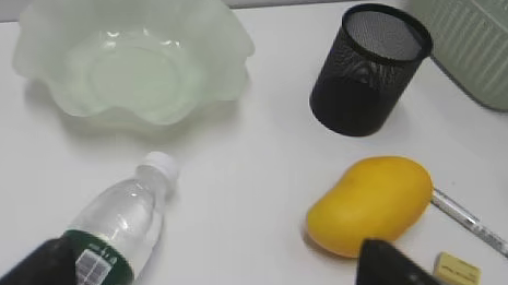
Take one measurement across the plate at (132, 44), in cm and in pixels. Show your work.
Real size ≈ 20.7 cm
Edge pixels: (20, 32), (246, 68)
Size in pixels = √((246 - 20)² + (68 - 32)²) = 229 px
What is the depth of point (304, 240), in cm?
43.5
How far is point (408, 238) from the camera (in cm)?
45.0
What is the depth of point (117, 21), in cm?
55.0
